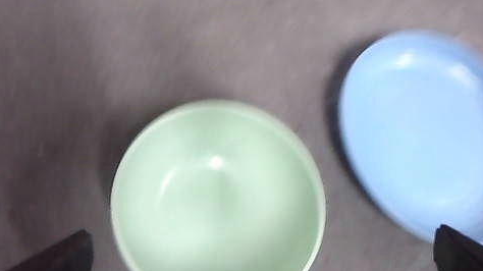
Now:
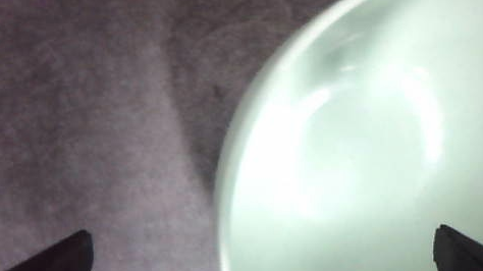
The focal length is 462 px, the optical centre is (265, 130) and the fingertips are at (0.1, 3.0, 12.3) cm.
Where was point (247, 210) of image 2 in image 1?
[145, 239]
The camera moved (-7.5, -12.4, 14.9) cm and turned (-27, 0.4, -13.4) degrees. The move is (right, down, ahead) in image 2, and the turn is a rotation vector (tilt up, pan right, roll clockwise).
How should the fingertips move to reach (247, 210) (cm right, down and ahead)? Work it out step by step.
In image 1: (145, 239)
Lens distortion: small
Without the rotation = (145, 239) rotated by (27, -0.4, 13.4) degrees = (143, -13)
Disparity in y = -13 - 210 = -223 px
Pixels from centre = -13 - 130 = -143 px
Depth = (focal length * move down - pixels from centre * move ahead) / disparity = (462 * (-12.4) - (-143) * 14.9) / (-223) = (-5728.8 - (-2130.7)) / (-223) = -3598.1 / (-223) = 16.1 cm
Right of the camera = (x - centre x) * depth / focal length = (247 - 265) * 16.1 / 462 = -0.6 cm
Down from the camera = (y - centre y) * depth / focal length = (210 - 130) * 16.1 / 462 = 2.8 cm
Offset = (right, down, depth) - fingertips = (-0.6, 2.8, 16.1) - (0.1, 3.0, 12.3) = (-0.7, -0.2, 3.8) cm
If I closed now, would that point be between the fingertips? no
